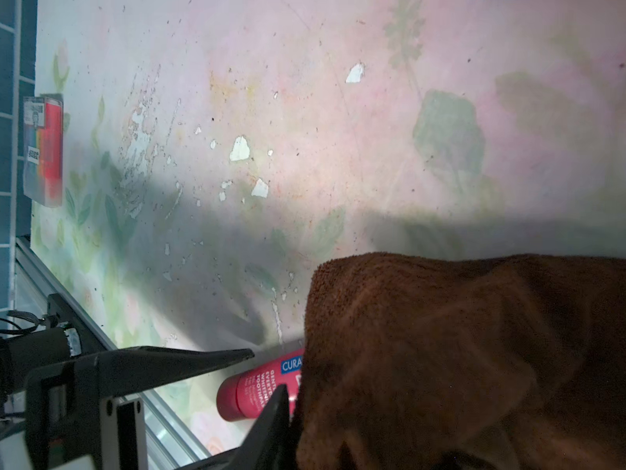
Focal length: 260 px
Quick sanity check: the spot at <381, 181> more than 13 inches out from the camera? no
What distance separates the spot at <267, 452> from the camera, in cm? 6.3 centimetres
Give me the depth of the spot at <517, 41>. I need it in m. 0.115 metres
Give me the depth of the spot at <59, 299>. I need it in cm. 42.1 centimetres
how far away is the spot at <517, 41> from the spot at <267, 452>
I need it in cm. 17.5 centimetres
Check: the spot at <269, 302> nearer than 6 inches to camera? no
